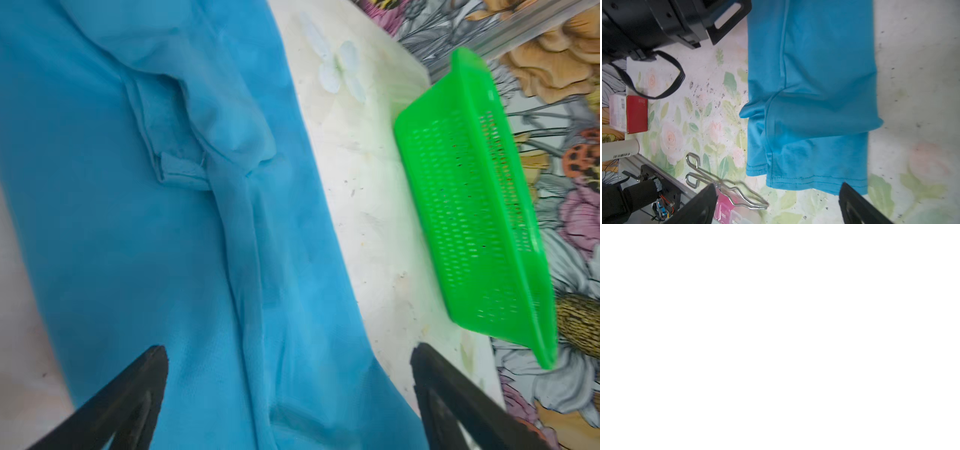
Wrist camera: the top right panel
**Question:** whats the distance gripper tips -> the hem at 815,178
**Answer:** Roughly 10.6 cm

